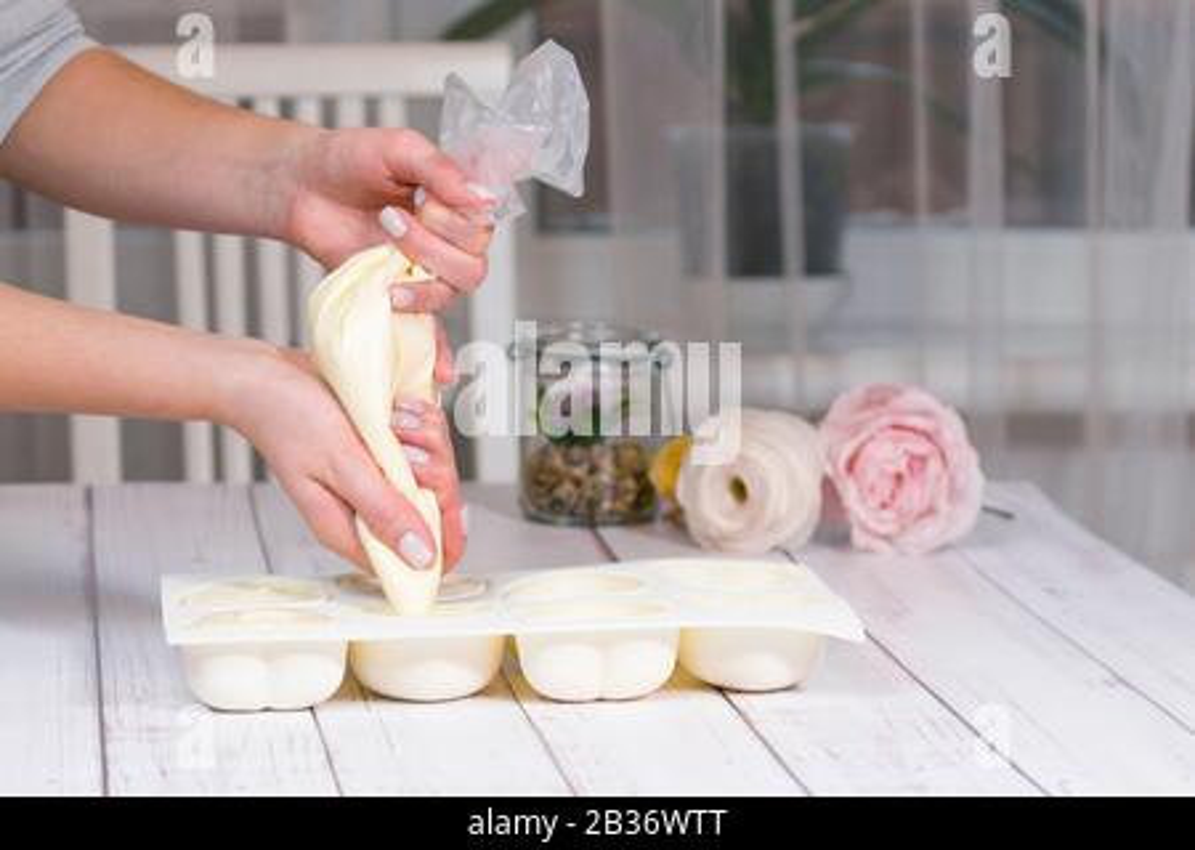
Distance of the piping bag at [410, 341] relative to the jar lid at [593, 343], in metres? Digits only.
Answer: 0.323
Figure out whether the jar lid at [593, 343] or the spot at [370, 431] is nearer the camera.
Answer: spot at [370, 431]
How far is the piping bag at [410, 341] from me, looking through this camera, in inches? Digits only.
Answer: 66.7
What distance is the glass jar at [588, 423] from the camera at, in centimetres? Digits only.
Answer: 202.3
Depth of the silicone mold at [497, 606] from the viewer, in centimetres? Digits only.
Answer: 166.8
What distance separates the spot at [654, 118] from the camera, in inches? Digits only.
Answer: 110.4
